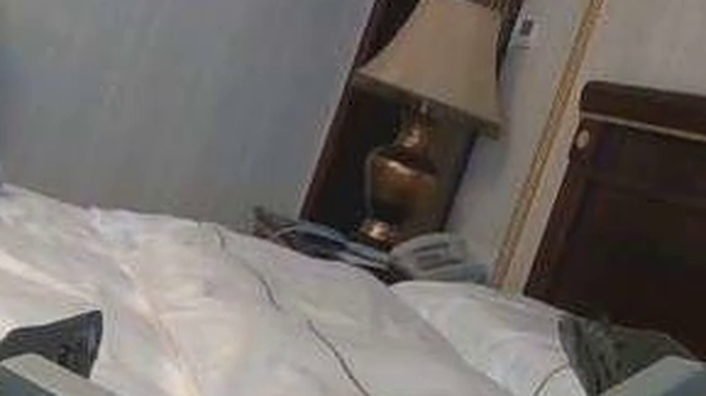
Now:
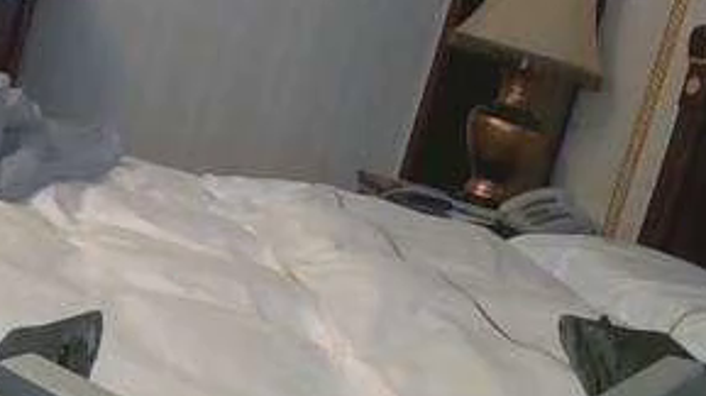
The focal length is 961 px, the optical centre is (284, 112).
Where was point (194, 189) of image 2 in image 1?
[75, 223]
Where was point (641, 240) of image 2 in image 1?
[526, 291]
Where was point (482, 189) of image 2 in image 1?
[377, 231]
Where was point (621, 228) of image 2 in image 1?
[509, 277]
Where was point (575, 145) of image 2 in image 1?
[470, 191]
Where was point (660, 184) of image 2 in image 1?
[547, 235]
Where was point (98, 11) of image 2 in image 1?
[3, 30]
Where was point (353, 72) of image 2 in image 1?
[260, 106]
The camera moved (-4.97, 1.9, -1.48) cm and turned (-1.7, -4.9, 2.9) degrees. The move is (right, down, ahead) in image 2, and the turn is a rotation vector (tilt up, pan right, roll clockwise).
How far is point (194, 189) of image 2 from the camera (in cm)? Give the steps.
Match in image 1: (75, 223)
Lens distortion: small
With the camera's turn undone = (75, 223) rotated by (1.7, 4.9, -2.9) degrees = (165, 201)
Shift in x = 165 - 194 = -29 px
Pixels from centre = 165 - 284 = -119 px
Depth = (focal length * move right - pixels from centre * move ahead) / shift = (961 * (-4.97) - (-119) * (-1.48)) / (-29) = (-4776.17 - 176.12) / (-29) = -4952.29 / (-29) = 170.8 cm
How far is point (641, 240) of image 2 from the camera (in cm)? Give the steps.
Match in image 1: (526, 291)
Lens distortion: small
With the camera's turn undone = (526, 291) rotated by (1.7, 4.9, -2.9) degrees = (622, 251)
Shift in x = 622 - 641 = -19 px
Pixels from centre = 622 - 284 = 338 px
Depth = (focal length * move right - pixels from centre * move ahead) / shift = (961 * (-4.97) - 338 * (-1.48)) / (-19) = (-4776.17 - (-500.24)) / (-19) = -4275.93 / (-19) = 225.0 cm
